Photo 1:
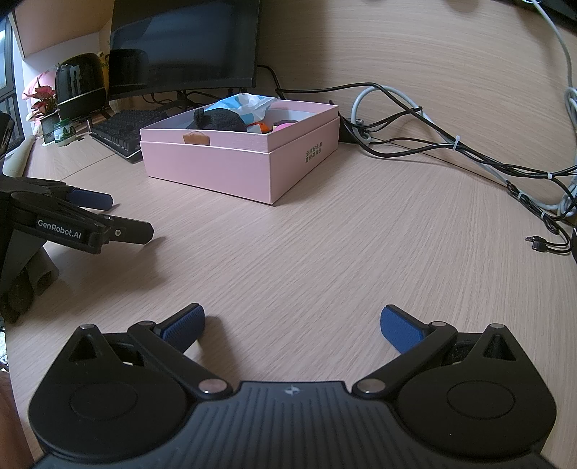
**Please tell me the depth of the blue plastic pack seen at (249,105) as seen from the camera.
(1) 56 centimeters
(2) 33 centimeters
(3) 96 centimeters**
2

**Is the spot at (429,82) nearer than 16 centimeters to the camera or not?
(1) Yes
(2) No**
2

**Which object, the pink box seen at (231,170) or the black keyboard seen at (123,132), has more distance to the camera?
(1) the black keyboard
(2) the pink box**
1

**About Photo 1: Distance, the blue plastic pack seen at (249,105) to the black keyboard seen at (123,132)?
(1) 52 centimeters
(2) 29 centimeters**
2

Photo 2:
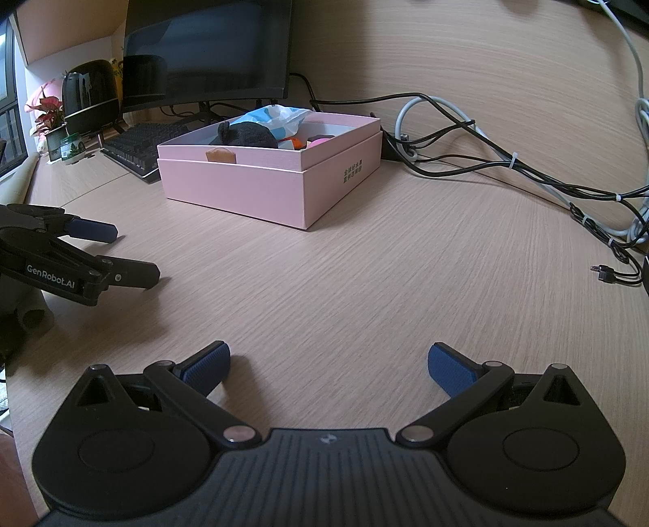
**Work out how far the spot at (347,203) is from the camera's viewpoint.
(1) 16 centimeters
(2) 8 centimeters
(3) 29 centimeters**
3

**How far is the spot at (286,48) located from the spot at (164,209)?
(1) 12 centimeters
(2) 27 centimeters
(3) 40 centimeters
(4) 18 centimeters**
2

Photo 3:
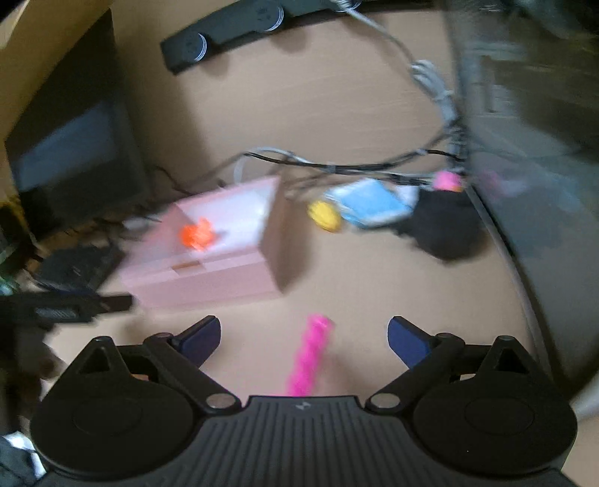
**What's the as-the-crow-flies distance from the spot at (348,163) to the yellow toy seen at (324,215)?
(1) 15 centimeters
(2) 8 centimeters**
1

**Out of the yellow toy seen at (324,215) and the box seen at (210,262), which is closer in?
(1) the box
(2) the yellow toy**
1

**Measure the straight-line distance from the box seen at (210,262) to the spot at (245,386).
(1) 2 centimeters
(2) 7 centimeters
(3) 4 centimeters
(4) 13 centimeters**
4

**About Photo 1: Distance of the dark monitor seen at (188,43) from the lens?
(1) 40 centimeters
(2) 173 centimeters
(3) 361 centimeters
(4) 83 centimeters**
1

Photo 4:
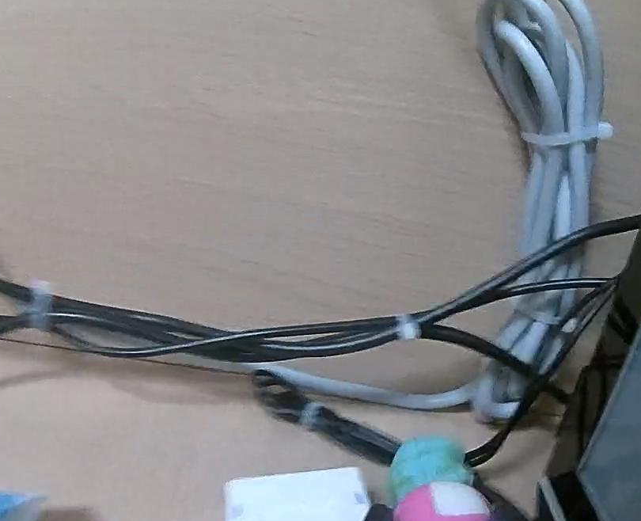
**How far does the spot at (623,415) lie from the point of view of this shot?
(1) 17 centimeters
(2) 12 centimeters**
1

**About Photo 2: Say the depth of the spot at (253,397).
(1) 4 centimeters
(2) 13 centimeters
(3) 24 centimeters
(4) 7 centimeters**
2

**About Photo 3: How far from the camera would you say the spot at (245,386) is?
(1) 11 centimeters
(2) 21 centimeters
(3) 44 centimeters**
2

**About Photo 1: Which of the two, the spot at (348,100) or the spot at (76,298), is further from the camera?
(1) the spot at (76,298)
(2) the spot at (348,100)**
2

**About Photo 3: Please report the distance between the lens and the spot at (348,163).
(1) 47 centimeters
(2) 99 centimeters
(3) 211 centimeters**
1

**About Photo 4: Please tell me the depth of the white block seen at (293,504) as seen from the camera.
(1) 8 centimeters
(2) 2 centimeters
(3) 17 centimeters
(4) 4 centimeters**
3

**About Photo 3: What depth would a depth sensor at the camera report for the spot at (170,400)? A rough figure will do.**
5 centimeters.

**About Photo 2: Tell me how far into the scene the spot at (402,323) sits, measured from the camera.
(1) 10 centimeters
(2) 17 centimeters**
2

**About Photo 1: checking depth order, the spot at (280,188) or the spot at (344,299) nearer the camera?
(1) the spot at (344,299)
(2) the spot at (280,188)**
1

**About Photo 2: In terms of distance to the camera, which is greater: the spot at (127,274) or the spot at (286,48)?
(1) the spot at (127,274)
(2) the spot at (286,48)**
2

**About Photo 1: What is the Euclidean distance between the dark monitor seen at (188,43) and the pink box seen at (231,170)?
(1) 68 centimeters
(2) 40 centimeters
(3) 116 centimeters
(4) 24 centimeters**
2

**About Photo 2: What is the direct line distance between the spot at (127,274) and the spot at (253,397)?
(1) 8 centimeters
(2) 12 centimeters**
2

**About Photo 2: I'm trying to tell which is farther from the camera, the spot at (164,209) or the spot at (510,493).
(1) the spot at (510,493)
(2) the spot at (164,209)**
2

